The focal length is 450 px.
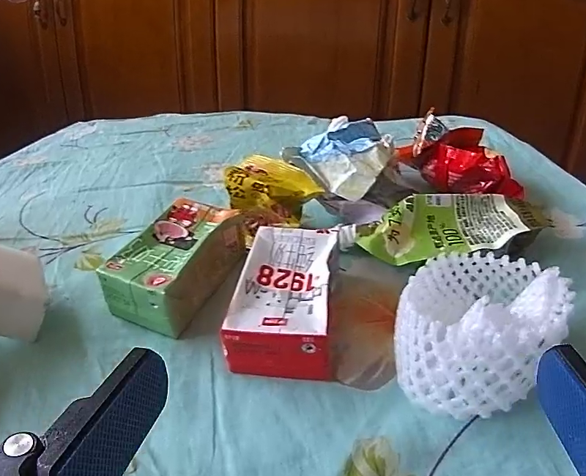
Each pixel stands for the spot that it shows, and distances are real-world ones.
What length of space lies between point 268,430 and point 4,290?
15.2cm

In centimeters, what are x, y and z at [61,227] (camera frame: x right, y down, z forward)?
(-18.0, -0.7, 31.8)

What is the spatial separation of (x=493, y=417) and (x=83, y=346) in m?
0.21

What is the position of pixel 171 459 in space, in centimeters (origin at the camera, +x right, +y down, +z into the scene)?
(-5.3, 9.3, 17.0)

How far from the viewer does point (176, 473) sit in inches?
6.48

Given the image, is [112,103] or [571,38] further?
[112,103]

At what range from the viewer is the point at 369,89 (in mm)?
928

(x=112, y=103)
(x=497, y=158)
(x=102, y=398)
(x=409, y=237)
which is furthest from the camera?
(x=112, y=103)

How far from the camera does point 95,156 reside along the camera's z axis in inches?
16.62

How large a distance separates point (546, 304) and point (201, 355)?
167 mm

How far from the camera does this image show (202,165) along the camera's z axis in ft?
1.30

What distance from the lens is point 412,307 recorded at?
18.1 cm

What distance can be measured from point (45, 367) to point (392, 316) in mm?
191

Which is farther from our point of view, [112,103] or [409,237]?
[112,103]

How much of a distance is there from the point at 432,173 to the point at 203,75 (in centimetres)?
78.4

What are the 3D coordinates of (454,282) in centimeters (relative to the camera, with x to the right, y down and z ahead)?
(7.4, 2.1, 19.8)

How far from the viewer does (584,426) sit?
2.98 inches

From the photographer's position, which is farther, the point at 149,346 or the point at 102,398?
the point at 149,346

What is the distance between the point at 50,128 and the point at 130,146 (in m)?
0.90

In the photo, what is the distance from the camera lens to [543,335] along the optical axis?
165mm

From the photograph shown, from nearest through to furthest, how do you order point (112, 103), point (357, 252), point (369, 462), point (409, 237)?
point (369, 462) < point (409, 237) < point (357, 252) < point (112, 103)

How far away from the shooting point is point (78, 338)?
22.6cm

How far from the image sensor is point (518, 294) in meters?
0.19
